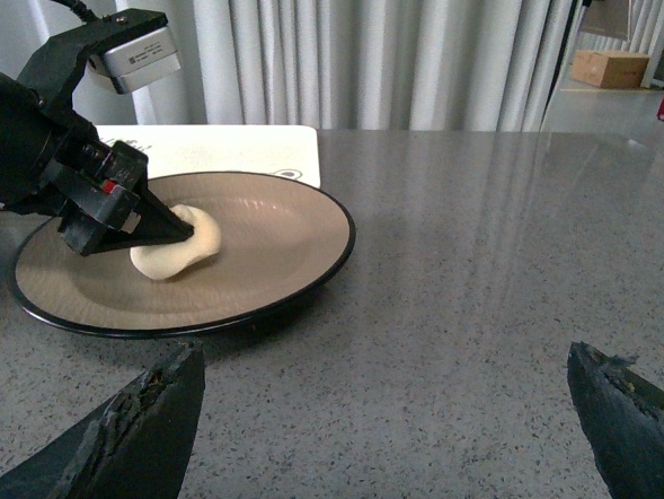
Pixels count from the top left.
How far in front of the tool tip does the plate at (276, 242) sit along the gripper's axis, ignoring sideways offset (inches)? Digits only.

9.0

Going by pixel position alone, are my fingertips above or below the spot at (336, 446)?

Above.

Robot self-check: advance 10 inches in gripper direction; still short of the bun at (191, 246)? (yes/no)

No.

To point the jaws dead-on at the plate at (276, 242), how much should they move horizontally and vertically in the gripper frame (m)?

0.056 left and 0.096 down

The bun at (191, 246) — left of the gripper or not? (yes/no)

Yes.

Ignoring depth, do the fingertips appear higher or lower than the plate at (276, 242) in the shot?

Lower.

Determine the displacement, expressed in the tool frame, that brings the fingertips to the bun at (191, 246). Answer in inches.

4.4 left, 3.2 down and 7.8 forward

